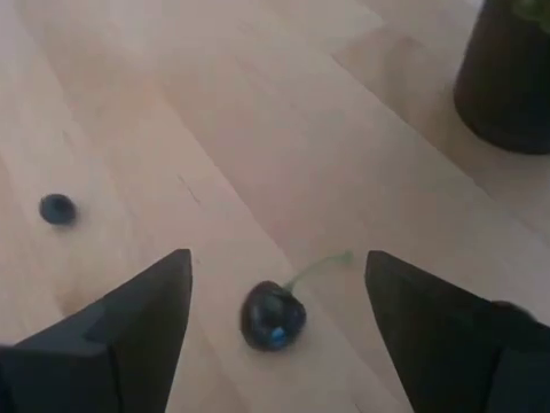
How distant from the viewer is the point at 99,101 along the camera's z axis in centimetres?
23.2

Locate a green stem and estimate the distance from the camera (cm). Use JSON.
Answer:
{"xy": [315, 266], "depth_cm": 17.3}

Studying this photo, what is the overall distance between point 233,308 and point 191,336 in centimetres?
2.1

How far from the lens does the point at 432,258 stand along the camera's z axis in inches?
6.81

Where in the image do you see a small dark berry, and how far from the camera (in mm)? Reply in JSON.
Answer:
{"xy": [56, 207], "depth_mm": 185}

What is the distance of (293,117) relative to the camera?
0.219 metres

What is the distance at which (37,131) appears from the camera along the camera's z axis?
222 mm

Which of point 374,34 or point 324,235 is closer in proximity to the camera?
point 324,235

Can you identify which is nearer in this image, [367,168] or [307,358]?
[307,358]

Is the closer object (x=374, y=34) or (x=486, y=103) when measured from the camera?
(x=486, y=103)

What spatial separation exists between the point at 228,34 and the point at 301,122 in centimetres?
9.8

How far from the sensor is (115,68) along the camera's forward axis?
0.814 ft

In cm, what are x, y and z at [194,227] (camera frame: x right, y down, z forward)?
(-4.1, 1.1, 18.5)

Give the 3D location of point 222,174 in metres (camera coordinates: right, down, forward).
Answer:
(-0.029, -0.017, 0.201)

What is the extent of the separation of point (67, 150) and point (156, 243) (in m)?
0.089

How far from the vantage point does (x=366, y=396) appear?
146 mm

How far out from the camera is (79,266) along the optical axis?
177mm

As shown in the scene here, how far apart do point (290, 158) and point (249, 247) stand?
0.056 metres

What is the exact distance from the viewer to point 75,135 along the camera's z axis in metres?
0.219
